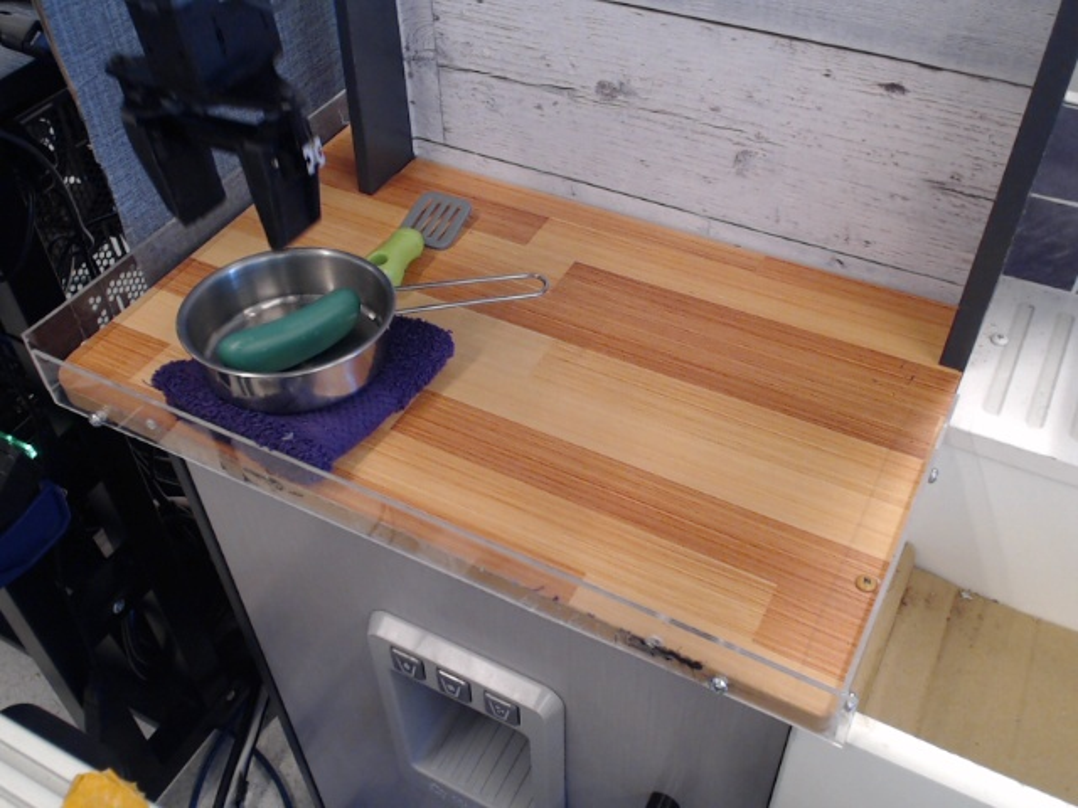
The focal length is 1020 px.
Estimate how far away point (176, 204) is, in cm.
44.0
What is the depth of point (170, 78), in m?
0.390
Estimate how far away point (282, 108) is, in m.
0.377
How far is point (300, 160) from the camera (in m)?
0.392
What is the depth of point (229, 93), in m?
0.388
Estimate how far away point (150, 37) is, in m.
0.381
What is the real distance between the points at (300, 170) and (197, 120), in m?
0.056
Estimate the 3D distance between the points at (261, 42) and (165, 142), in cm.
6.1
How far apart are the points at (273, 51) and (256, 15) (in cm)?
1.6
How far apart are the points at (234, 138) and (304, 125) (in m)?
0.029
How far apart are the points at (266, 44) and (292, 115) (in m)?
0.045
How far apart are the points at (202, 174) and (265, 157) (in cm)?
7.5
